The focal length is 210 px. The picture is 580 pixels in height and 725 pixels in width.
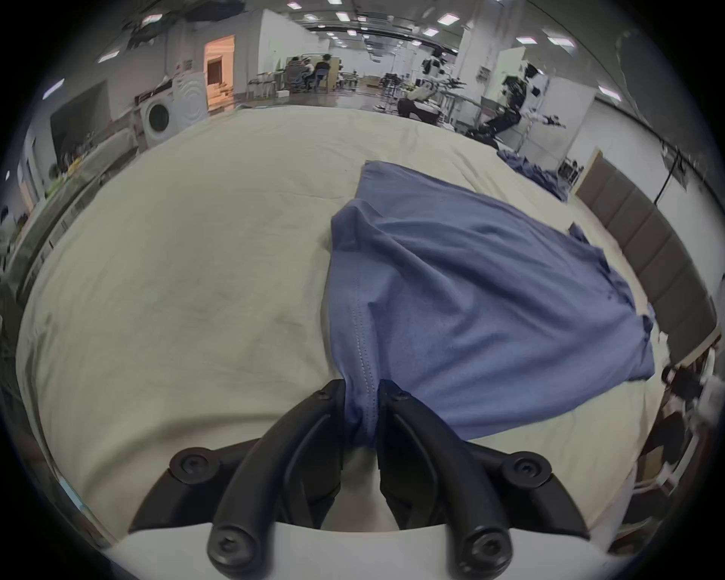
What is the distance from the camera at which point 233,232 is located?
0.510 feet

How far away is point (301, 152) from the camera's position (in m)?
0.270

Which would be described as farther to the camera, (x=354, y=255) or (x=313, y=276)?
(x=354, y=255)

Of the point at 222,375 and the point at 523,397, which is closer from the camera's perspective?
the point at 222,375

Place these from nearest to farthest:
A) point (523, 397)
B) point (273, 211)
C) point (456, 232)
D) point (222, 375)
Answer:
point (222, 375) → point (523, 397) → point (273, 211) → point (456, 232)

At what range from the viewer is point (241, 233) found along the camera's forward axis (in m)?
0.155

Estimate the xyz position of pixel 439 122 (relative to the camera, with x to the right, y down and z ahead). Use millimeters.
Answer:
(1371, -3004, 2887)

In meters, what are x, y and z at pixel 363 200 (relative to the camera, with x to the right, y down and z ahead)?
(0.000, -0.092, 0.205)

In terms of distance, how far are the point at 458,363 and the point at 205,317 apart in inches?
6.84

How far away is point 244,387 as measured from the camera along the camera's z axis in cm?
9.4

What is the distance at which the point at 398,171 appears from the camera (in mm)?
261

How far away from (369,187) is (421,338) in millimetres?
173

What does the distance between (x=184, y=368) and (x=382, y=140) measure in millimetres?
464

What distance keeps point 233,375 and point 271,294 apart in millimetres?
55

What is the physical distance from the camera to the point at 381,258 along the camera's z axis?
0.595ft

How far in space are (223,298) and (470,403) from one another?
183 millimetres

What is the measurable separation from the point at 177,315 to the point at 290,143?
326 mm

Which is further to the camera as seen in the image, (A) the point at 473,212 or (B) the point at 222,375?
(A) the point at 473,212

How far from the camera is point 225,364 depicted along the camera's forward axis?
9.8 cm

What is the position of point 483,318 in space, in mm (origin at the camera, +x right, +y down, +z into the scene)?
(102, 23, 162)

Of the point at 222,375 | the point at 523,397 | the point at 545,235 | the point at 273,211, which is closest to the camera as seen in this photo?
the point at 222,375

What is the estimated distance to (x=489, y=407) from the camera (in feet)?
0.411

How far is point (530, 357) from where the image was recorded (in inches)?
5.78
